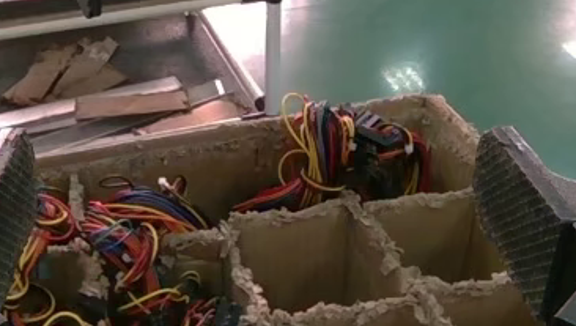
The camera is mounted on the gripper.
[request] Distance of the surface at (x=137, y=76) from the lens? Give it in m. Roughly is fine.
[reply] about 1.63 m
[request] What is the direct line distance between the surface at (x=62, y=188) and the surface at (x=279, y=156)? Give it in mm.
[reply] about 165 mm
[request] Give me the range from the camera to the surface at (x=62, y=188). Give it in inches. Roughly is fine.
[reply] about 19 in
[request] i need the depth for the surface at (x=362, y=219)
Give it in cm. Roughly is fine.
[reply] about 47 cm
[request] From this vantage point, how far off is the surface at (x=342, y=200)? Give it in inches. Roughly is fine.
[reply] about 19 in
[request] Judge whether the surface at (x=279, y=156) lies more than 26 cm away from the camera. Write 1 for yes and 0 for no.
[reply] 1
